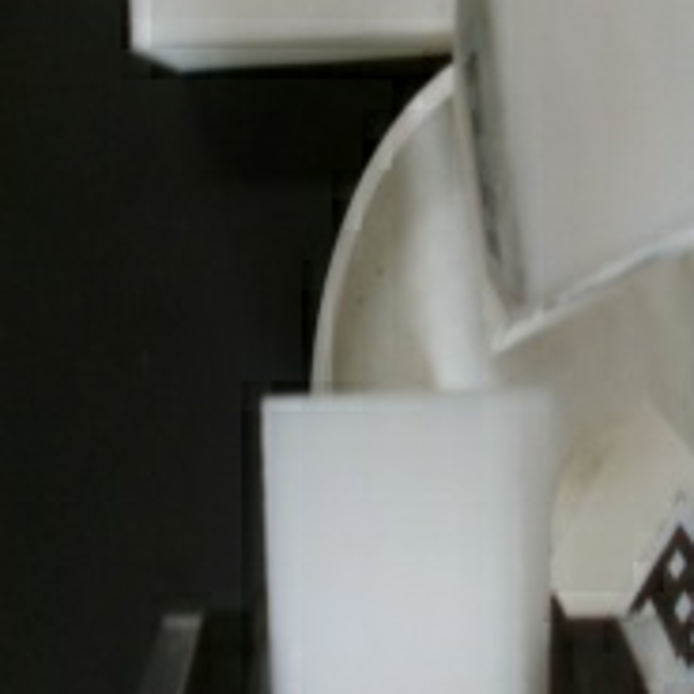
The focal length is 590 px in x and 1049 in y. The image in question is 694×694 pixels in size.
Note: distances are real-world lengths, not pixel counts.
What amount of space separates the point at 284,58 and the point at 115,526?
0.09 meters

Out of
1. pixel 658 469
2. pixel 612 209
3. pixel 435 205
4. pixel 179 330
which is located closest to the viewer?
pixel 612 209

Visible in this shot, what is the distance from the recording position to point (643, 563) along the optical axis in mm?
116

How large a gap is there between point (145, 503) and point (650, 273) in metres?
0.14

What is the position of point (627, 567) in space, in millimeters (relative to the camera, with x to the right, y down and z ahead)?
(57, 25, 119)

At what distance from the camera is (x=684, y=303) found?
0.15 meters

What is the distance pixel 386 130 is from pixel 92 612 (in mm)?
119

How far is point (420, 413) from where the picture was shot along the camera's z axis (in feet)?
0.26

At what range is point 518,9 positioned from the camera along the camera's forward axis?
71mm

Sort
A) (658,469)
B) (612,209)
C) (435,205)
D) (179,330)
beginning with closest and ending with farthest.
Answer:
(612,209) → (658,469) → (435,205) → (179,330)

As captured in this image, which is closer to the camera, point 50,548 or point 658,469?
point 658,469

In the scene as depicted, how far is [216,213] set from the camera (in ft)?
0.55

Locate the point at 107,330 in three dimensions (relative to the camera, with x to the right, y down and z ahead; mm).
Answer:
(-69, -3, 175)

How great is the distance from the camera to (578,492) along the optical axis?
0.15 m

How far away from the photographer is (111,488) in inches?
7.04

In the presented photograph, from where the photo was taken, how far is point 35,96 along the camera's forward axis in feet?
0.56

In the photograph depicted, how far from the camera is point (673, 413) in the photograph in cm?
15.4

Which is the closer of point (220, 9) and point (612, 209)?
point (612, 209)

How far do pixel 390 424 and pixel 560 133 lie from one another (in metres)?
0.03

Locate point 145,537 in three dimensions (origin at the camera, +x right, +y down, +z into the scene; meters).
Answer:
(-0.060, 0.032, 0.179)

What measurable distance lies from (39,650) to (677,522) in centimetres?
17.6

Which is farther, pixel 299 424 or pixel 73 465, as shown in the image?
pixel 73 465

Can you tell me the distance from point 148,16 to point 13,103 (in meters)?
0.06
